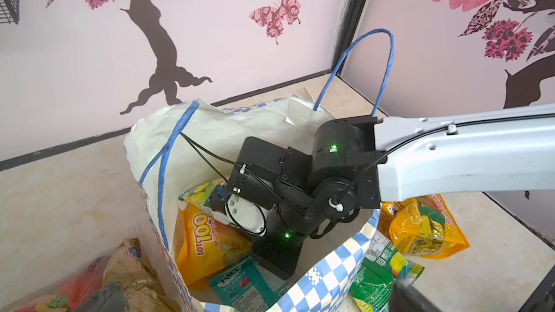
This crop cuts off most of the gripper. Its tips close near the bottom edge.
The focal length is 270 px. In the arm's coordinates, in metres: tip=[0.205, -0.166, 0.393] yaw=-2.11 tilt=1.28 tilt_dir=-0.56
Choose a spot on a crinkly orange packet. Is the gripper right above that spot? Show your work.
Crinkly orange packet: pixel (204, 249)
Spot straight below the gripper: below the image
Offset right in the image ≈ -0.052 m
Offset up in the image ≈ 0.184 m
Image right, in the arm's axes = (cos(yaw), sin(yaw)) = (cos(-2.11), sin(-2.11)) = (-0.513, -0.858)
Image up, in the arm's axes = (-sin(yaw), cos(yaw)) = (0.858, -0.513)
Move = offset right · image right + offset up · image up = -0.052 · (-0.513, -0.858) + 0.184 · (0.858, -0.513) = (0.185, -0.050) m
Goal = tip + move = (0.205, -0.166) + (0.185, -0.050) = (0.390, -0.216) m
Distance to move = √(0.185² + (-0.050)²) = 0.192 m
Lined up (within 0.02 m)? 0.192 ≥ 0.02, so no
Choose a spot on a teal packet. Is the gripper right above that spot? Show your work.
Teal packet: pixel (243, 286)
Spot straight below the gripper: below the image
Offset right in the image ≈ 0.015 m
Offset up in the image ≈ 0.138 m
Image right, in the arm's axes = (cos(yaw), sin(yaw)) = (cos(-2.11), sin(-2.11)) = (-0.513, -0.858)
Image up, in the arm's axes = (-sin(yaw), cos(yaw)) = (0.858, -0.513)
Move = offset right · image right + offset up · image up = 0.015 · (-0.513, -0.858) + 0.138 · (0.858, -0.513) = (0.111, -0.084) m
Goal = tip + move = (0.205, -0.166) + (0.111, -0.084) = (0.316, -0.250) m
Distance to move = √(0.111² + (-0.084)²) = 0.139 m
Lined up (within 0.02 m)? 0.139 ≥ 0.02, so no
